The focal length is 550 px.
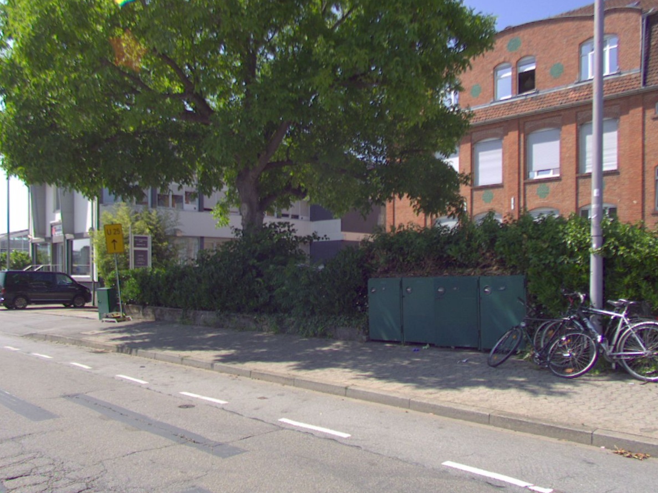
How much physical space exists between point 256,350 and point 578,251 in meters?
5.91

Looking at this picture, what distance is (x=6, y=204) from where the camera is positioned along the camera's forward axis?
1206 inches

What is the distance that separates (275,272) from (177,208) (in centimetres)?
2592

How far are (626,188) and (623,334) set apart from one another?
21864 mm

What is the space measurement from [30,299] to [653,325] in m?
27.7

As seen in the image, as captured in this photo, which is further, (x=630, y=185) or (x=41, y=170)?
(x=630, y=185)

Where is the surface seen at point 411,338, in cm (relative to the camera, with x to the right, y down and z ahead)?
(150, 166, 1035)

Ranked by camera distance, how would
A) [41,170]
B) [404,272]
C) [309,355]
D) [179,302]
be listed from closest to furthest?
[309,355]
[404,272]
[41,170]
[179,302]

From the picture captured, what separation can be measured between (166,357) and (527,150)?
24.9m

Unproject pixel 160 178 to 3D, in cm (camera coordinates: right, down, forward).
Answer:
(-497, -196, 1603)

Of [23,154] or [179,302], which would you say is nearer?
[23,154]

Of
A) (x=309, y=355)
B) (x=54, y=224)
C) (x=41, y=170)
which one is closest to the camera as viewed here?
(x=309, y=355)

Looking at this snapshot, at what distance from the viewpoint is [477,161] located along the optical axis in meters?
32.0

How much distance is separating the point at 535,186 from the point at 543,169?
940 mm

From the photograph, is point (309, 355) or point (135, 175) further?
point (135, 175)

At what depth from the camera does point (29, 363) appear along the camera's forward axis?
33.1ft

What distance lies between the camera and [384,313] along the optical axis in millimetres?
10733

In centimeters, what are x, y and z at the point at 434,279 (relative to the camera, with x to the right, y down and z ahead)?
(188, 59, 1018)

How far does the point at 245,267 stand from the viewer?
14478 mm

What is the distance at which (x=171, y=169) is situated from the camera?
1487cm

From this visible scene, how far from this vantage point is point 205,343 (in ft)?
39.4

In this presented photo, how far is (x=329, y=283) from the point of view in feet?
38.2

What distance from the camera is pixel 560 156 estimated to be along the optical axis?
1138 inches
